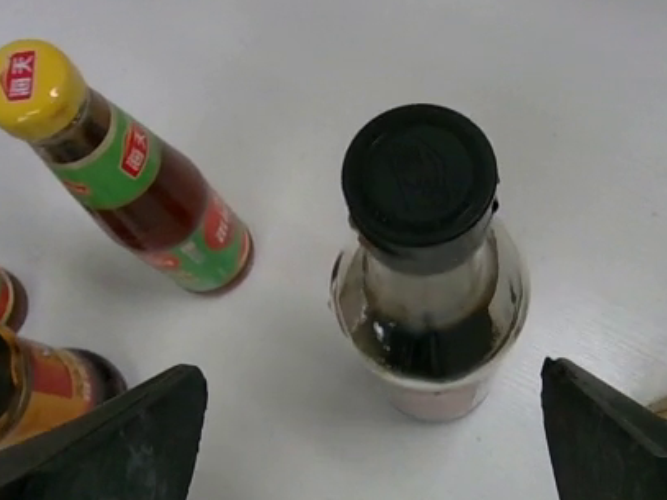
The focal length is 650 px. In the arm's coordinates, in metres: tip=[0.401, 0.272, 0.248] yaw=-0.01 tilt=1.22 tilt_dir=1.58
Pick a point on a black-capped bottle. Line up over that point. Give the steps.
Black-capped bottle: at (420, 287)
Going straight down, the gripper lands at: (413, 460)
Offset right in the picture ~ 0.012 m
Offset up in the picture ~ 0.020 m
Picture right, in the arm's axes = (cos(yaw), sin(yaw)) = (cos(-0.01), sin(-0.01)) = (1.000, -0.010)
Picture up, in the arm's axes = (-sin(yaw), cos(yaw)) = (0.010, 1.000)
Move = offset right * picture right + offset up * picture up = 0.012 * (1.000, -0.010) + 0.020 * (0.010, 1.000) = (0.012, 0.020) m
New position = tip + move = (0.401, 0.272) + (0.012, 0.020) = (0.413, 0.292) m
Distance to move = sqrt(0.012**2 + 0.020**2) = 0.023 m
Lined up already (within 0.02 m)? 0.023 >= 0.02, so no
